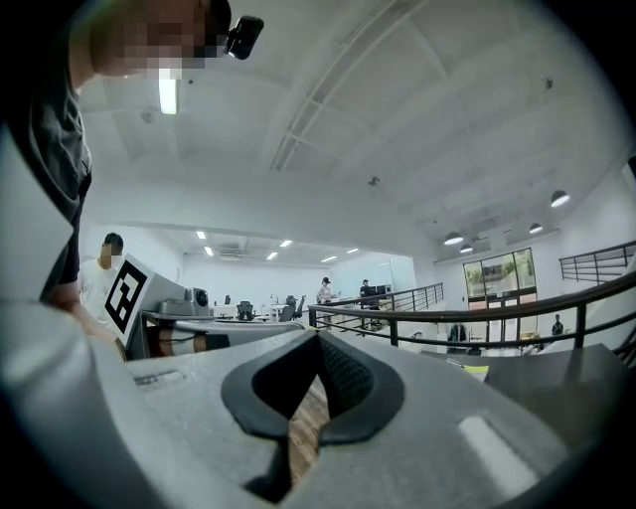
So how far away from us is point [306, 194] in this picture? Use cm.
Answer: Somewhere near 277.3 cm.
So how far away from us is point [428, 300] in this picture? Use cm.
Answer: Somewhere near 534.6 cm.
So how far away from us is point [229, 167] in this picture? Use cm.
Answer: Somewhere near 212.1 cm.
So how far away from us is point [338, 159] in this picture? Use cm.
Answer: Somewhere near 260.5 cm.
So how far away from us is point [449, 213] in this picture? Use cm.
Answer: Somewhere near 413.4 cm.
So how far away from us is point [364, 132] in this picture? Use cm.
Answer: Somewhere near 204.4 cm.
